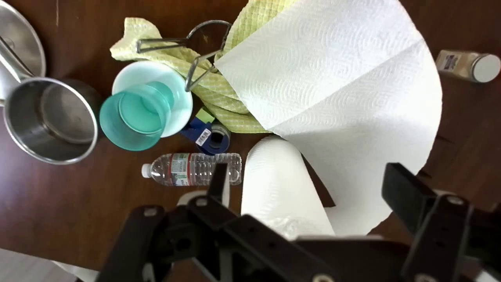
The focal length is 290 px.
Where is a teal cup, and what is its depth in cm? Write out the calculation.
Location: (134, 114)
Endpoints: (105, 133), (174, 101)
Apparent size = sqrt((174 - 105)^2 + (133 - 101)^2) = 76 px
Real size ≈ 11.7 cm
Distance from the camera = focal length * real size / apparent size = 290 * 11.7 / 76 = 44.6 cm
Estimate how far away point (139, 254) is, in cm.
8.6
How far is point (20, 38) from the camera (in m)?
0.511
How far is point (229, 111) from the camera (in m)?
0.529
